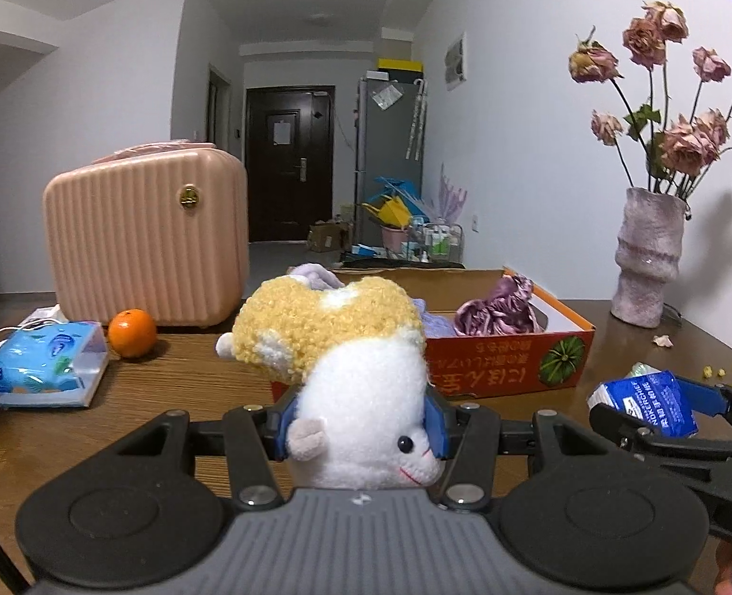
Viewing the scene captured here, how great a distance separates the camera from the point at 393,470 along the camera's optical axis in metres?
0.108

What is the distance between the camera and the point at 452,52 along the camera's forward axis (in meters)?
1.891

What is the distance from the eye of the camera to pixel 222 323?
0.468 m

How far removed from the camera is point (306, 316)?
157 mm

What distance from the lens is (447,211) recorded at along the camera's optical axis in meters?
2.284

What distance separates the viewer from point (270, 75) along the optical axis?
12.753 feet

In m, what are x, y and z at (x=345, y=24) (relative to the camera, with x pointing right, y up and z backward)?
(-0.227, 3.066, -3.131)

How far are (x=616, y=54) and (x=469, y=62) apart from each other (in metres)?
1.274

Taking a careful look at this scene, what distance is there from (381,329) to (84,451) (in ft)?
0.917

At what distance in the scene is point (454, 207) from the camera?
84.29 inches

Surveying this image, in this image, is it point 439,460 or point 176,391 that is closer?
point 439,460

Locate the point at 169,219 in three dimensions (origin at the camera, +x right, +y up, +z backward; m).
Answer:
(-0.238, 0.095, -0.378)

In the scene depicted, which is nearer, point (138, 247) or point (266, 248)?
point (138, 247)

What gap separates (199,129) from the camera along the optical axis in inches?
107.97

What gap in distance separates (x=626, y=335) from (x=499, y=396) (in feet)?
1.067

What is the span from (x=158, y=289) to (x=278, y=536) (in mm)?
441

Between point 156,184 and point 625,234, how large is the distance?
28.56 inches

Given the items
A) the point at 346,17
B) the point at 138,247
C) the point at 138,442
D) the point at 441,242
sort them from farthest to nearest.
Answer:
the point at 346,17
the point at 441,242
the point at 138,247
the point at 138,442

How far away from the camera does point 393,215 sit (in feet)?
8.453

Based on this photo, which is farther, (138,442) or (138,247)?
(138,247)

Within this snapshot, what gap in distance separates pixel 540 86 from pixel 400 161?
1.848m

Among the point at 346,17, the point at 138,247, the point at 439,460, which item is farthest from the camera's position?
the point at 346,17

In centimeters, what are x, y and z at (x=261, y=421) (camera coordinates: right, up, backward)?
(-3.3, -3.8, -10.3)
